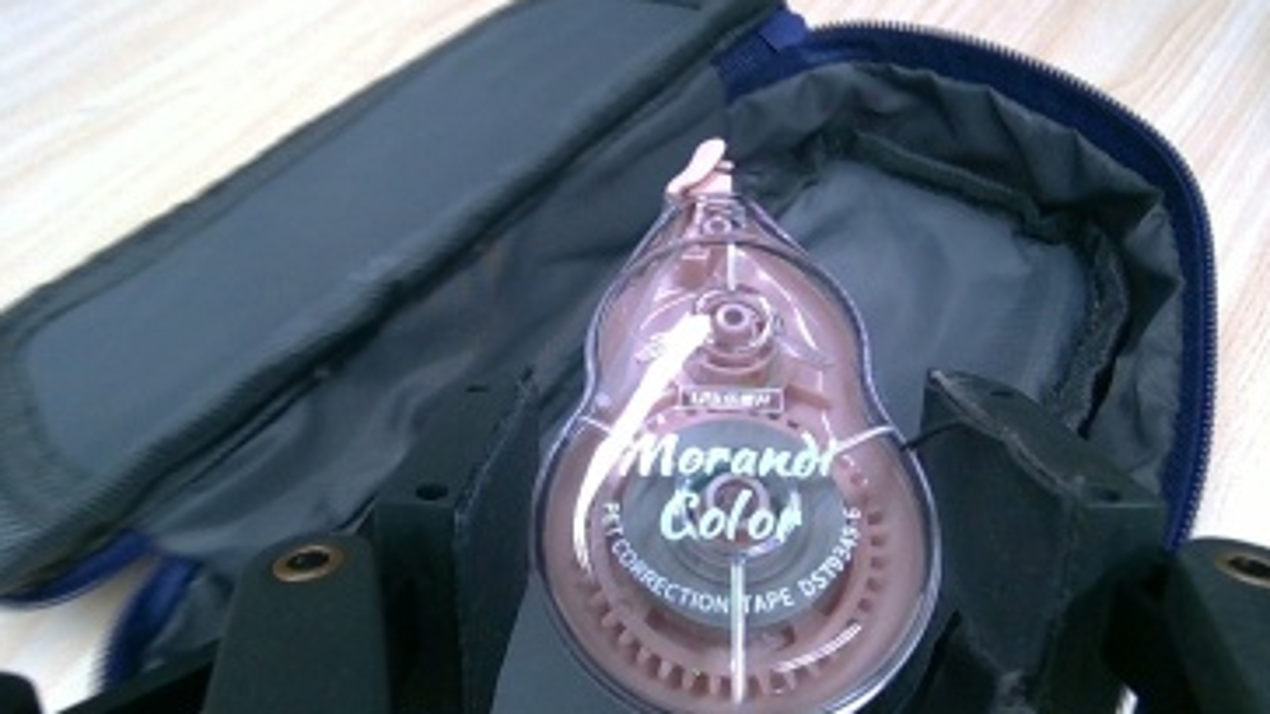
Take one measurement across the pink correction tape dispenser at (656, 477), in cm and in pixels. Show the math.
Real size ≈ 4.2 cm
Endpoints: (540, 524), (874, 390)
Size in the image = √((874 − 540)² + (524 − 390)²) = 360 px
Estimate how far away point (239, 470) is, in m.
0.14
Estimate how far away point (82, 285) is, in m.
0.19
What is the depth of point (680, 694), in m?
0.08
